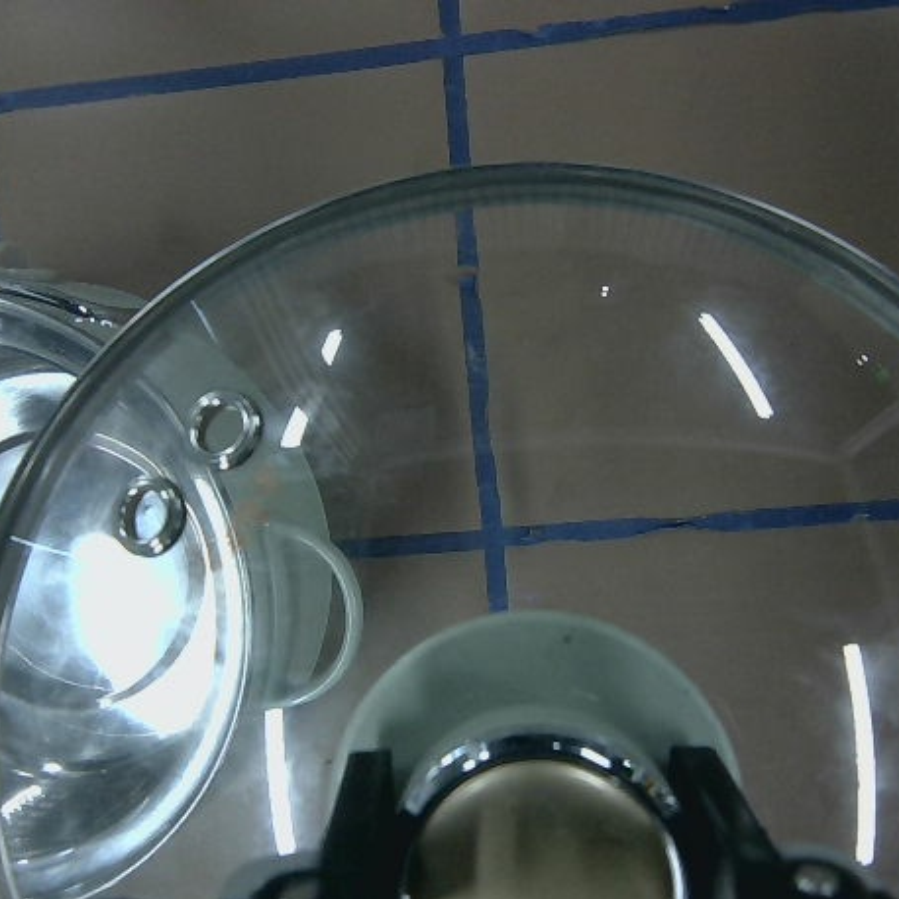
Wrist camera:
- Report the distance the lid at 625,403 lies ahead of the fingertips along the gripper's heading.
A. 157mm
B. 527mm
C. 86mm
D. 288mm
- D. 288mm
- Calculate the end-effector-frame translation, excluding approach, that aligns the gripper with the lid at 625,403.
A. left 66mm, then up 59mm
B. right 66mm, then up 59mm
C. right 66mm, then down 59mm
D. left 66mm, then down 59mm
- B. right 66mm, then up 59mm
